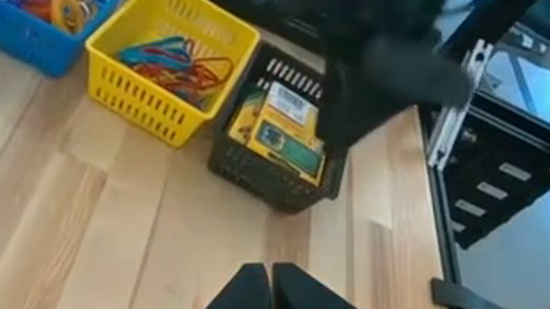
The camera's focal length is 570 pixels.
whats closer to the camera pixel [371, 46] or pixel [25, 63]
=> pixel [371, 46]
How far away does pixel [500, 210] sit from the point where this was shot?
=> 83.5 cm
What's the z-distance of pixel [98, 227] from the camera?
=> 39.3 cm
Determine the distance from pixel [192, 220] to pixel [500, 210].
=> 55.3 cm
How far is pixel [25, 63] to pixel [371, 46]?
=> 30.3 cm
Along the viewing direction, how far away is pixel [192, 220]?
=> 43.9 cm
